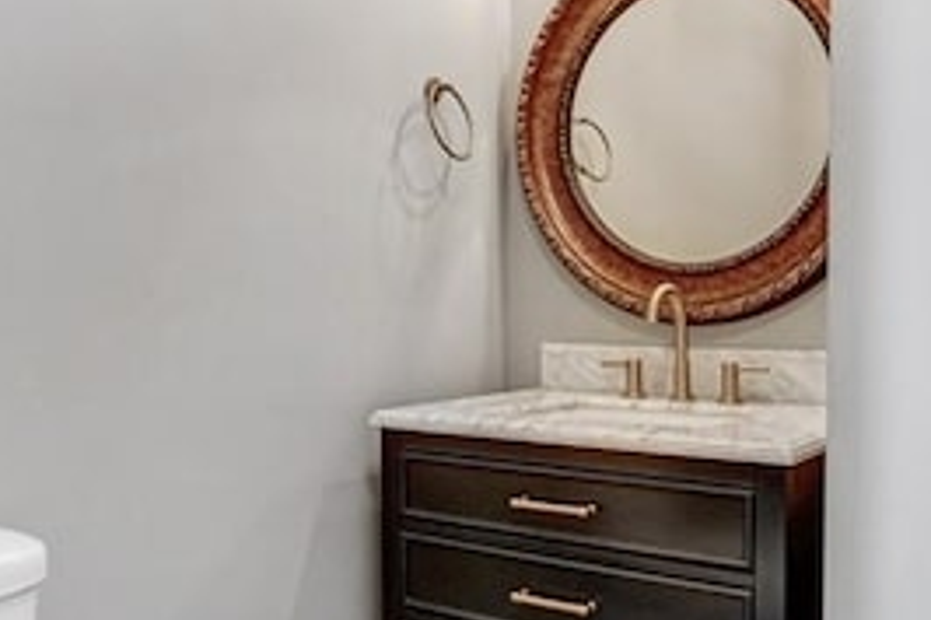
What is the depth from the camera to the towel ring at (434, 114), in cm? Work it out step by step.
Opposite edges: (440, 77), (457, 163)
Physical size parallel to the image plane ≈ 19.2 cm
Size in the image = √((457 − 440)² + (163 − 77)²) = 88 px
Focal length ≈ 1030 px
Depth = focal length × physical size / size in the image = 1030 × 19.2 / 88 = 224.7 cm
